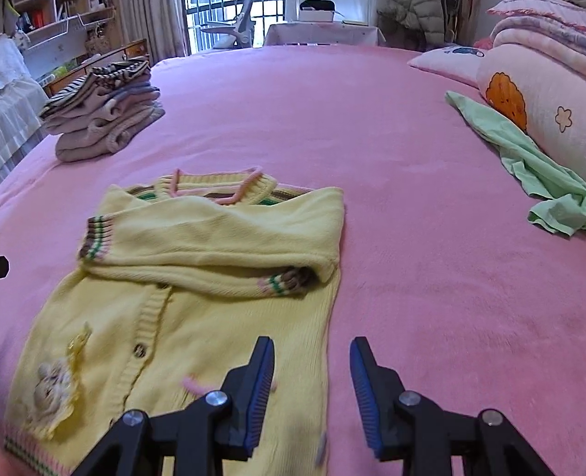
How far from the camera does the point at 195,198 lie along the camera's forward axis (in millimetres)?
291

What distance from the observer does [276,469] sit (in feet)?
0.42

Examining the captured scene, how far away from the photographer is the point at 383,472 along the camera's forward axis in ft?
0.42

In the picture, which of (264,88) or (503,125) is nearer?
(503,125)

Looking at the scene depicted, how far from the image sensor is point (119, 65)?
47.0 cm

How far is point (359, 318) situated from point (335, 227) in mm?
91

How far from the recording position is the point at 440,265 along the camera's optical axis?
0.26 m

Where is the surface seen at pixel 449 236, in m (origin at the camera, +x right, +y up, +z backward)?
(0.178, 0.005, -0.289)

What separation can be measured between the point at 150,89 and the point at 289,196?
53.7cm

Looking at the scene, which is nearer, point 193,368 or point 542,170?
point 193,368

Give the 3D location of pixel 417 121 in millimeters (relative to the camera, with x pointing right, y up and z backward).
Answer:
(260, 258, -529)

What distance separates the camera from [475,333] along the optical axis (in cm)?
19.7

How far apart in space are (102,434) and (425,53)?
142.0 cm

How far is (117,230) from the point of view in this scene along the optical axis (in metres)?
0.28

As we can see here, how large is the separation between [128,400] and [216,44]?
241.4 cm

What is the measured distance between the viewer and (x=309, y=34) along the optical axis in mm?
1427

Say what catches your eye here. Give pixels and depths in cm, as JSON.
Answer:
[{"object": "yellow cardigan", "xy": [200, 285], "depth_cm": 23.4}]

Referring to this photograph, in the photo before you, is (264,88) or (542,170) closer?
(542,170)
